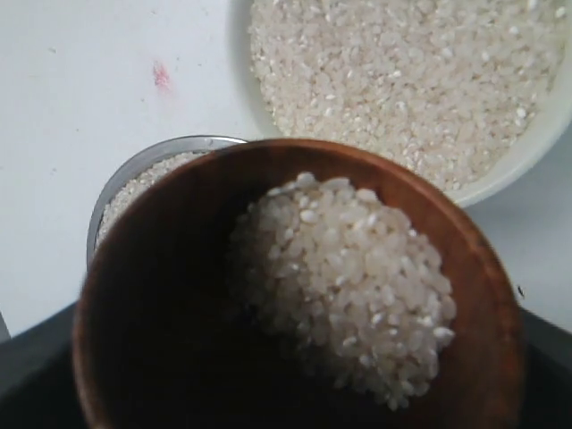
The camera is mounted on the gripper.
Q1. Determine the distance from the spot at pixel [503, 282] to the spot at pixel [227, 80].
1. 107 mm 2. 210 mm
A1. 2

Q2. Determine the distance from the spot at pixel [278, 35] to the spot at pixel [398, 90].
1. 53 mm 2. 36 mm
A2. 1

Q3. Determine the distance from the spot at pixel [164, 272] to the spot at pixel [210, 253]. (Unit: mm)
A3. 14 mm

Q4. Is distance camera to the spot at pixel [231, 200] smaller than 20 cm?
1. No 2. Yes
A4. 2

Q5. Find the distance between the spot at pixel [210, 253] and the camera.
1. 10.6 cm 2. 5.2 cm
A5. 1

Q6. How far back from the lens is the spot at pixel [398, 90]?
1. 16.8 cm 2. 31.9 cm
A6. 1

